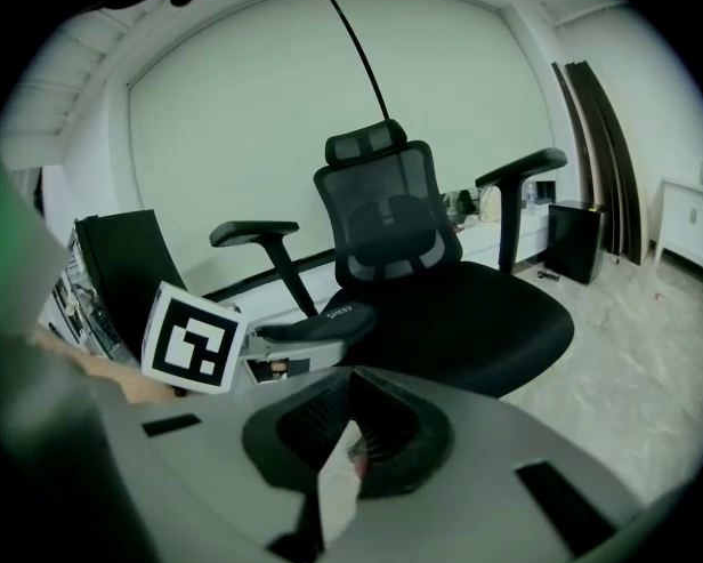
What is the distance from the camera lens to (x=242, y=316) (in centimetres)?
12.5

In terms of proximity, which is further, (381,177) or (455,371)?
(381,177)

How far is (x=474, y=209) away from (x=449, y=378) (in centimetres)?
155.2

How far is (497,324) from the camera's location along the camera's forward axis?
9.39 inches

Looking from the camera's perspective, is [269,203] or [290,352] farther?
[269,203]

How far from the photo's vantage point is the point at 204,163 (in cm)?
72.9

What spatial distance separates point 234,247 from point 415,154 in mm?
1107

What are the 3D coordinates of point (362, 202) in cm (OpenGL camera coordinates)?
(4.5, 32.0, -66.4)

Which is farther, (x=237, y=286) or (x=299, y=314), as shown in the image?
(x=237, y=286)

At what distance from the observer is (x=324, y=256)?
3.622ft

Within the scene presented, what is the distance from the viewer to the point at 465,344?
0.782 ft

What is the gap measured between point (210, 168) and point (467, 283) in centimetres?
137.8

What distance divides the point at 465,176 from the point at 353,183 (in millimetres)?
786

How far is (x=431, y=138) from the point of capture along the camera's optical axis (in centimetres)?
79.8

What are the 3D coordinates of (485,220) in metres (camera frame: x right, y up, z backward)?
(0.928, 0.419, -0.986)

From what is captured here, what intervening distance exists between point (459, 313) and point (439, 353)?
112 mm

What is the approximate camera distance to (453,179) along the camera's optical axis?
89.5cm

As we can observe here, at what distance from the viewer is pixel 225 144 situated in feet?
2.323

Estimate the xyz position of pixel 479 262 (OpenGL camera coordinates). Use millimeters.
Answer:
(799, 121, -929)

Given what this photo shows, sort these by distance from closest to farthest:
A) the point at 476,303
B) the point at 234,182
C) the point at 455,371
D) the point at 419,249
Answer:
the point at 455,371 → the point at 476,303 → the point at 419,249 → the point at 234,182

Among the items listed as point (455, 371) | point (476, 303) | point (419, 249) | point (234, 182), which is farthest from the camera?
point (234, 182)

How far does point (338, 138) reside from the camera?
2.159 ft

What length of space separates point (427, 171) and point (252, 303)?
1.137 metres
